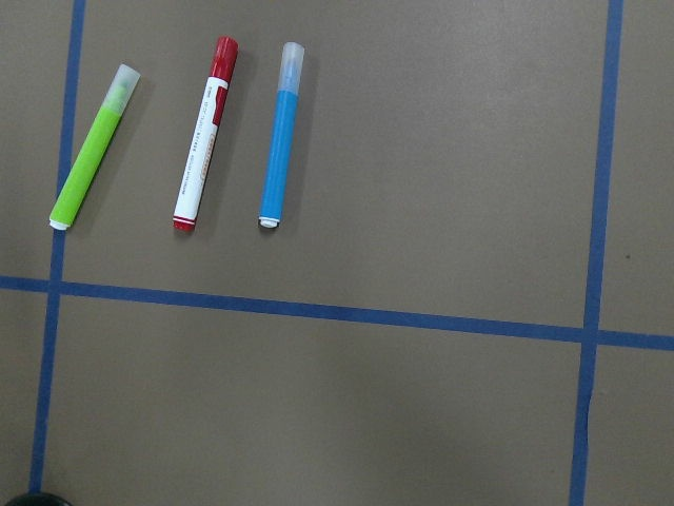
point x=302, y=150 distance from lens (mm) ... 358
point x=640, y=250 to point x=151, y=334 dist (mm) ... 355
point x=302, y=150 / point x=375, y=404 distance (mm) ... 191
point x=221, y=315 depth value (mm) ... 359
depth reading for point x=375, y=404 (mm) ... 346
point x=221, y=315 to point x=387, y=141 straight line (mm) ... 176
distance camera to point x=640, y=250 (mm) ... 333
